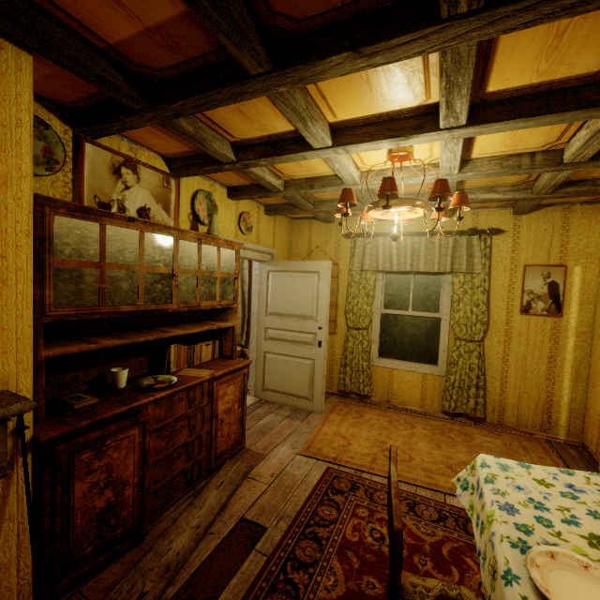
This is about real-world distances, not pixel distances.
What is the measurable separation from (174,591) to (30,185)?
2.33 meters

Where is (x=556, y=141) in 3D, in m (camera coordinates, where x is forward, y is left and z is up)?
(2.19, -1.87, 1.16)

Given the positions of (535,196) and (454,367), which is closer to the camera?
(535,196)

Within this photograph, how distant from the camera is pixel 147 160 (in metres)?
2.64

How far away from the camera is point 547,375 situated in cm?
376

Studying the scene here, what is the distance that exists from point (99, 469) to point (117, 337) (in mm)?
825

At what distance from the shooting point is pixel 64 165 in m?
2.03

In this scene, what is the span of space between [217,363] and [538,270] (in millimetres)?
4015

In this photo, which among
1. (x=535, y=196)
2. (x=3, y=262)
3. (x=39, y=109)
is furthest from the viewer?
(x=535, y=196)

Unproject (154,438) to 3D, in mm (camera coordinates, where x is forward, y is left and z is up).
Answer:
(2158, 1049, -995)

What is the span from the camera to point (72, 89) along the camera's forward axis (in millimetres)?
1844

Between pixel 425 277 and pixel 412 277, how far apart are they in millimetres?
182

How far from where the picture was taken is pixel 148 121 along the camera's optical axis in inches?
76.3

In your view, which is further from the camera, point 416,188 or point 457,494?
point 416,188

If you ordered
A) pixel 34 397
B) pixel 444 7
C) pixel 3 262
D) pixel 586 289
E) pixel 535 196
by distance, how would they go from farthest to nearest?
pixel 586 289 → pixel 535 196 → pixel 34 397 → pixel 3 262 → pixel 444 7

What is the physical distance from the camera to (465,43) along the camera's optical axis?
1.21m

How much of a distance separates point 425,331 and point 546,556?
3559 millimetres

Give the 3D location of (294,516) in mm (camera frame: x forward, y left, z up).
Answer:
(2316, 40, -1669)

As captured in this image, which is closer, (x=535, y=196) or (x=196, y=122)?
(x=196, y=122)

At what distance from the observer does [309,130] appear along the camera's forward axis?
198 centimetres

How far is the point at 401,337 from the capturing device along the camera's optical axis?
4566 millimetres

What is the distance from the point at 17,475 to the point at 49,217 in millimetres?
1323

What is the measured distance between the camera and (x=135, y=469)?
1971 millimetres
